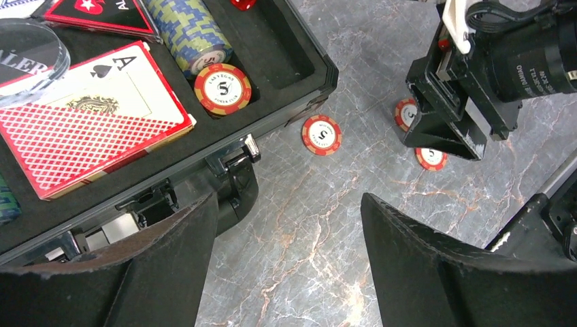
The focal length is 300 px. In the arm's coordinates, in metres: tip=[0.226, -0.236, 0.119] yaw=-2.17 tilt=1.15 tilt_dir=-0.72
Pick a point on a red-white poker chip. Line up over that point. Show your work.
Red-white poker chip: pixel (321, 129)
Going straight down, the gripper lands at: (257, 217)
Offset right in the picture ≈ 0.059 m
Offset up in the picture ≈ 0.082 m
Picture right, in the arm's axes = (cos(yaw), sin(yaw)) = (cos(-2.17), sin(-2.17)) = (-0.564, -0.826)
Picture up, in the arm's axes = (-sin(yaw), cos(yaw)) = (0.826, -0.564)
Move = offset right × picture right + offset up × picture up = 0.059 × (-0.564, -0.826) + 0.082 × (0.826, -0.564) = (0.034, -0.095) m
Goal = tip + move = (0.226, -0.236) + (0.034, -0.095) = (0.260, -0.331) m
Length of the move = √(0.034² + (-0.095)²) = 0.101 m
Lined up before moving (within 0.02 m)? 0.101 ≥ 0.02, so no
